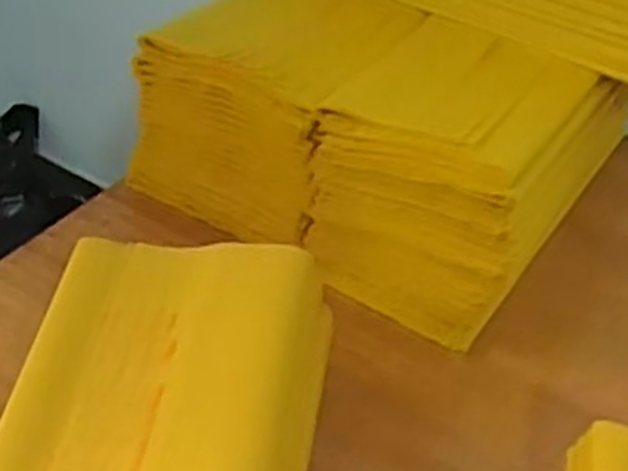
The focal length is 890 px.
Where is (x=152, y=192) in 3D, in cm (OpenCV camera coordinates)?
(-11.4, -3.0, 62.4)

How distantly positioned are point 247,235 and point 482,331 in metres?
0.164

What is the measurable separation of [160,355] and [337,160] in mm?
185

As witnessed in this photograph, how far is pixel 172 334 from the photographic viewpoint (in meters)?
0.408

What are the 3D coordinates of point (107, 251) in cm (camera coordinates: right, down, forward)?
(-10.5, 0.8, 44.7)

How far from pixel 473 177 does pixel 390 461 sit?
0.525 ft

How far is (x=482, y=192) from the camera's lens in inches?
19.37

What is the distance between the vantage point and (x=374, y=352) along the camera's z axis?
545mm

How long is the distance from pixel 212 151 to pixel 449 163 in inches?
6.35

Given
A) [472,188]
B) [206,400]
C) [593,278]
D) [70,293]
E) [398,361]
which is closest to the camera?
[206,400]

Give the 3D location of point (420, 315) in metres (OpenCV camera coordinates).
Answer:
(0.066, 0.050, 0.560)

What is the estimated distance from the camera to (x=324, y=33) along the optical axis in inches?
24.75

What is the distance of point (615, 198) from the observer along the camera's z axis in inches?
27.34

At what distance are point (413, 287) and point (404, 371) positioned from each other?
53 mm

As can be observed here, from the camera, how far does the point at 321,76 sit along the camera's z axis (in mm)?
615

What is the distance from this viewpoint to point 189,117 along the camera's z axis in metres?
0.566

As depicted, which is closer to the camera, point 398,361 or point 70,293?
point 70,293

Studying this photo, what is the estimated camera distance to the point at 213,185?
0.590 m

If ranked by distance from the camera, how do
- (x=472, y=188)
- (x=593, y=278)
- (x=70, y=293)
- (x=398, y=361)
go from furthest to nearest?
(x=593, y=278) → (x=398, y=361) → (x=472, y=188) → (x=70, y=293)

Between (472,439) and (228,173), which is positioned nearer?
(472,439)

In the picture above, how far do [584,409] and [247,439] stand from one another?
0.258 meters

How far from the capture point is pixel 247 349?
394mm

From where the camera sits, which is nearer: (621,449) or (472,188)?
(621,449)
